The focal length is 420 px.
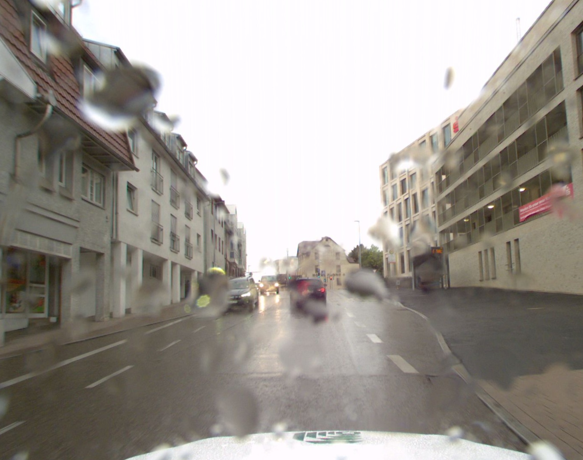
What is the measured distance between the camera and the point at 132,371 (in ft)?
24.0

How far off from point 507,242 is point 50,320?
2515cm

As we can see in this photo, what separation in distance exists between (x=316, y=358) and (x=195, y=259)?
2427cm

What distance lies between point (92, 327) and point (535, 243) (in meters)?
22.4

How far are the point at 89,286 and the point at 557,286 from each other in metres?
22.7

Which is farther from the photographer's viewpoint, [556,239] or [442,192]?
[442,192]

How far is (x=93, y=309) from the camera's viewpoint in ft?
62.0

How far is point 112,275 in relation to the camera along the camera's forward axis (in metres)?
17.8

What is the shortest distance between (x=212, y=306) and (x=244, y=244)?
36.3 meters

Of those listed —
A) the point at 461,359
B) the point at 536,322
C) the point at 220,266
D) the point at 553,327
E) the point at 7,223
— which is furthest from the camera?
the point at 220,266

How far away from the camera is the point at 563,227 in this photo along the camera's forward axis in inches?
794

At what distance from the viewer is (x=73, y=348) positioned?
10258 mm

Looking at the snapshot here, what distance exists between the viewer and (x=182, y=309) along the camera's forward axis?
71.2 feet

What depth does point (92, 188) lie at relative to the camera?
16.5m

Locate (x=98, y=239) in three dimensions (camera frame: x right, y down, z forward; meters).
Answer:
(-7.34, 0.46, 16.67)

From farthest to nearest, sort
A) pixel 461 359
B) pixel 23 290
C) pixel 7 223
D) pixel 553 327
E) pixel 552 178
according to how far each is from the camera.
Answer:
1. pixel 552 178
2. pixel 23 290
3. pixel 7 223
4. pixel 553 327
5. pixel 461 359

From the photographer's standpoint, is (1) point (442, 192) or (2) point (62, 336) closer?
(2) point (62, 336)

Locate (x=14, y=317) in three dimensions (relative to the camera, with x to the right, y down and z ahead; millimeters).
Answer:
(-9371, 3003, 14687)

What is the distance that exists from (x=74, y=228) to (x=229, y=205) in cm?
3552

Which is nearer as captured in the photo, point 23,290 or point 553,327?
point 553,327

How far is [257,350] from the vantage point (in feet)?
27.4

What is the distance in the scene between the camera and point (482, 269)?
96.5ft

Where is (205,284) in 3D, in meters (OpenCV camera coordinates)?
(-6.85, 4.50, 34.19)
